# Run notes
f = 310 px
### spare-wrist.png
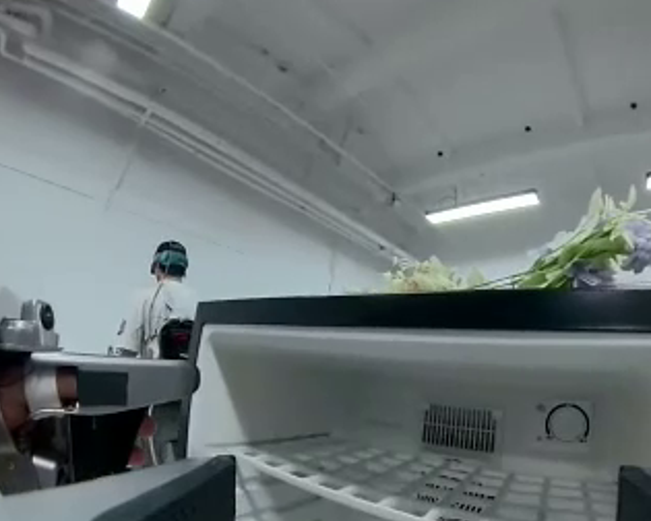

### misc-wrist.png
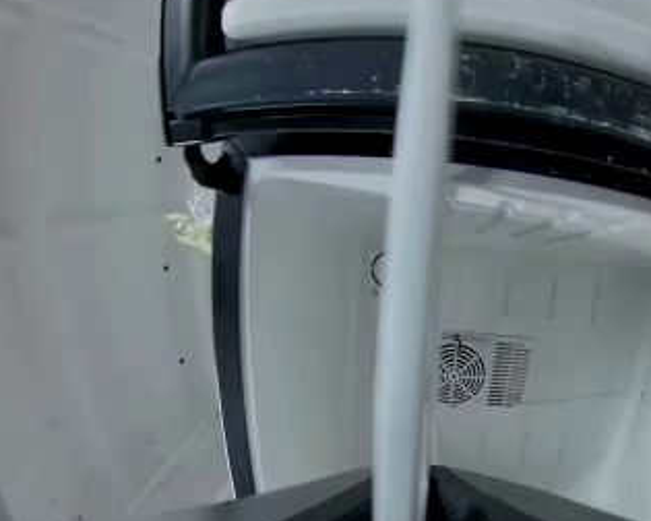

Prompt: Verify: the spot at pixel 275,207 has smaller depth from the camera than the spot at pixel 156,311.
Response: Yep

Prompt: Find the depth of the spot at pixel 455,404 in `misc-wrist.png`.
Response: Approx. 0.35 meters

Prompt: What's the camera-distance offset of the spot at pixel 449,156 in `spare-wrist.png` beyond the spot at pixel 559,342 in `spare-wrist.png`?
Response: Approx. 3.64 meters

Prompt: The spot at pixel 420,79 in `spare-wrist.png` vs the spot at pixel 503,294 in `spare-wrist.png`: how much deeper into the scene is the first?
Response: Approx. 2.79 meters

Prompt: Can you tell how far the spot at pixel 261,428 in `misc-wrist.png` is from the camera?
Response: Approx. 0.21 meters

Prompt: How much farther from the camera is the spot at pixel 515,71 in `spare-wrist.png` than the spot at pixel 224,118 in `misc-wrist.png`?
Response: 2.28 meters

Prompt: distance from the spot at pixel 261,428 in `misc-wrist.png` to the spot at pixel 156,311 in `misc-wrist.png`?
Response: Approx. 3.75 meters

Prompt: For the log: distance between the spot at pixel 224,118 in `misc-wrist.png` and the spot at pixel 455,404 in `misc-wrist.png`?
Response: Approx. 0.38 meters

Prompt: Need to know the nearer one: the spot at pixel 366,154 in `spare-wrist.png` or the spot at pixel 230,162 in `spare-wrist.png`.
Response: The spot at pixel 230,162 in `spare-wrist.png`

